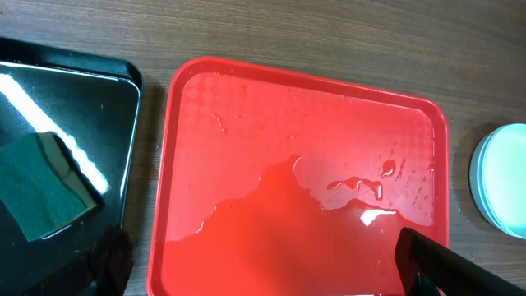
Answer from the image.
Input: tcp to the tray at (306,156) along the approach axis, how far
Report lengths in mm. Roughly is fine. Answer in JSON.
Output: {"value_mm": 239}
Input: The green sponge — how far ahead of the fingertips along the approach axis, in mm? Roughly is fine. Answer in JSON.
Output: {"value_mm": 130}
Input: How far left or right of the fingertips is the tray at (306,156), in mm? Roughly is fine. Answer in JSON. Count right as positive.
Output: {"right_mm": 55}
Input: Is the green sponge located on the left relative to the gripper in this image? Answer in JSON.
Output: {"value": true}
